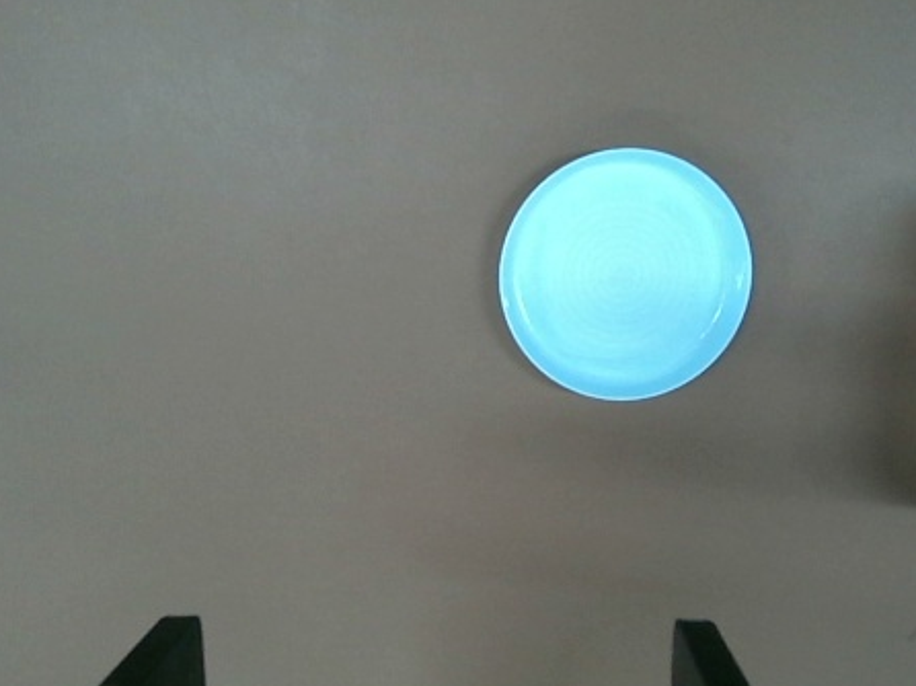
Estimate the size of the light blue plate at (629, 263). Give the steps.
True span ≈ 18.5 cm
Opposite edges: (626, 148), (626, 399)
Span in pixels = 399 − 148 = 251 px
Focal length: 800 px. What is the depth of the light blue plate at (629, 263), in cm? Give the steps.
Distance = focal length × true span ÷ span in pixels = 800 × 18.5 ÷ 251 = 59.0 cm
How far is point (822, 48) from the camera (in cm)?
57.1
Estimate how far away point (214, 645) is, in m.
0.666
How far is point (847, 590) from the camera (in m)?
0.655
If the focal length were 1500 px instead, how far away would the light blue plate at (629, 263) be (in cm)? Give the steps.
Distance = focal length × true span ÷ span in pixels = 1500 × 18.5 ÷ 251 = 110.6 cm
